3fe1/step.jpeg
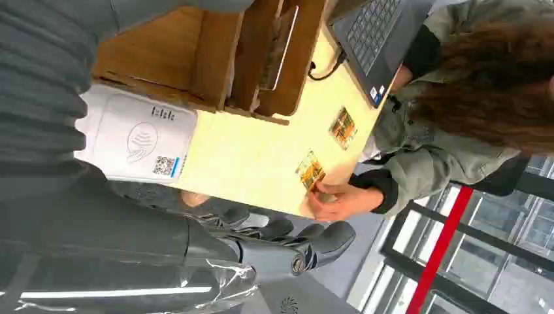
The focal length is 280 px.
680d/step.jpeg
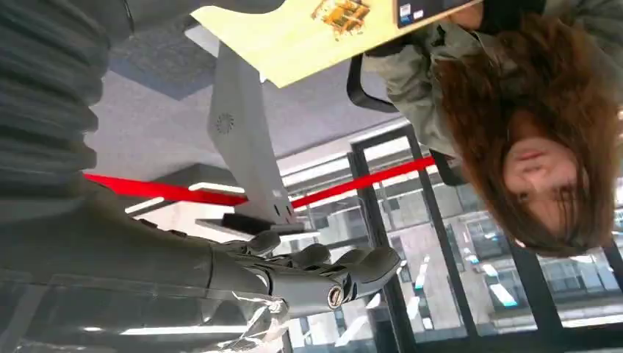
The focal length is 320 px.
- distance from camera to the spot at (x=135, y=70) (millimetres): 1642
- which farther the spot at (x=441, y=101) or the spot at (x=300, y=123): spot at (x=300, y=123)
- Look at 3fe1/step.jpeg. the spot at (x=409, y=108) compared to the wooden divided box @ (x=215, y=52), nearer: wooden divided box @ (x=215, y=52)
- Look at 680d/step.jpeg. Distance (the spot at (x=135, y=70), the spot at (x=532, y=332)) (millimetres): 3508
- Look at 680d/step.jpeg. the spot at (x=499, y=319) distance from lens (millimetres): 2826
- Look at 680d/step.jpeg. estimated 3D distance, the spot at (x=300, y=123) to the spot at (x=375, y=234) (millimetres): 1443
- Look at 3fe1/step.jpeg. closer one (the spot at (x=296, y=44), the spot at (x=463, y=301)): spot at (x=296, y=44)
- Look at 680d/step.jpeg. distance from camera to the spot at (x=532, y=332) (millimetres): 2667
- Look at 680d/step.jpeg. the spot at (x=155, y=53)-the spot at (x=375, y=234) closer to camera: spot at (x=155, y=53)
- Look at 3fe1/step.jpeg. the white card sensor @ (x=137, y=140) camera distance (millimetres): 262
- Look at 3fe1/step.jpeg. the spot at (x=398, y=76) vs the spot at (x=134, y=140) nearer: spot at (x=134, y=140)
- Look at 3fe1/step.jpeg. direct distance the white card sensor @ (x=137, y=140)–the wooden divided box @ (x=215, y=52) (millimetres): 110
